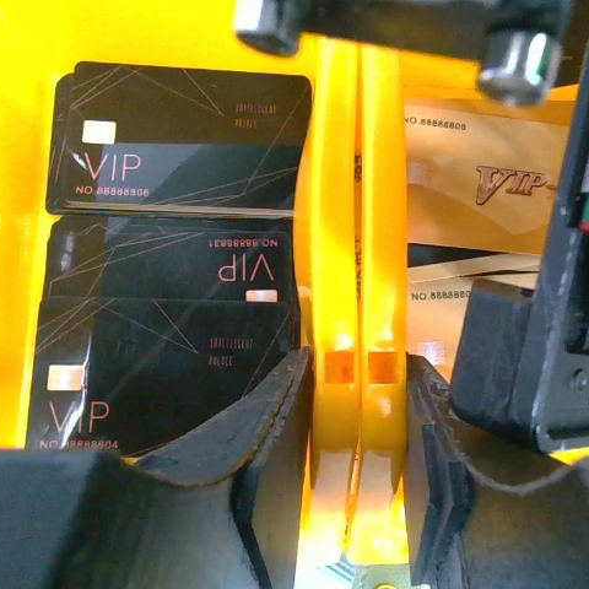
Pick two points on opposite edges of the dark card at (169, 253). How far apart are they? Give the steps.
True span ≈ 2.8 cm
Edge pixels: (169, 297), (170, 220)
Span in the image = √((170 − 169)² + (297 − 220)²) = 77 px
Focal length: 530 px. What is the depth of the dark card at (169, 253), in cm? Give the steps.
Distance from the camera = focal length × true span / span in the image = 530 × 2.8 / 77 = 19.3 cm
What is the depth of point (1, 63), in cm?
16.5
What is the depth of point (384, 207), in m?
0.12
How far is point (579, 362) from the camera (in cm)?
8.6
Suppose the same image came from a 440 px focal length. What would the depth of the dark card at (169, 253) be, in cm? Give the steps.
Distance from the camera = focal length × true span / span in the image = 440 × 2.8 / 77 = 16.0 cm
